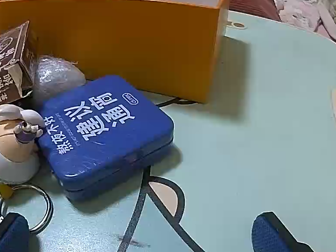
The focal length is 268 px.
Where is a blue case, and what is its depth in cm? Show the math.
Location: (103, 133)
Endpoints: (46, 160), (155, 104)
Size in pixels = √((155 - 46)² + (160 - 104)²) = 123 px
Actual size ≈ 6.2 cm
Distance = focal length · actual size / size in pixels = 268 · 6.2 / 123 = 13.5 cm
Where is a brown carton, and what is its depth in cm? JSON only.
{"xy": [1, 67], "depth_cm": 12.9}
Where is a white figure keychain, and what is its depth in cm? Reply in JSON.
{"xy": [8, 148], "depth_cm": 11.7}
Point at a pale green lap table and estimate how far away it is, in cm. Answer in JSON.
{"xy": [249, 117], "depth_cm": 16.3}
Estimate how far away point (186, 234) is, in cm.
11.3
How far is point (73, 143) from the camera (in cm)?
12.4
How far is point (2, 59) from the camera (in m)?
0.135
